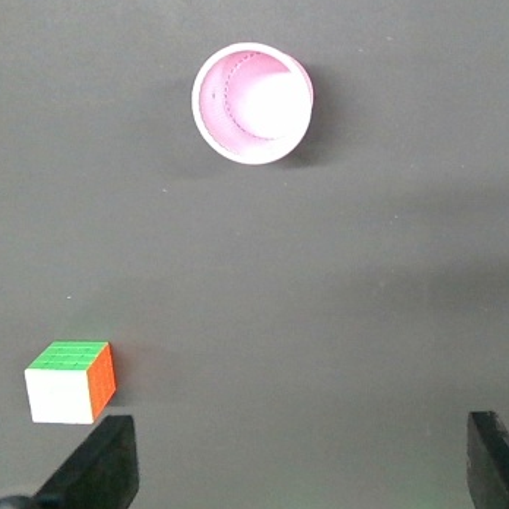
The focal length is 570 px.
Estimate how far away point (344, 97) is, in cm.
51.6
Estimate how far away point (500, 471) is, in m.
0.118
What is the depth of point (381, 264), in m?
0.564
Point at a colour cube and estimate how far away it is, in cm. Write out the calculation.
Position in the image: (69, 382)
Endpoints: (25, 383), (116, 383)
Size in pixels = 116 − 25 = 91 px
True size ≈ 8.7 cm
Distance = focal length × true size / size in pixels = 570 × 8.7 / 91 = 54.5 cm
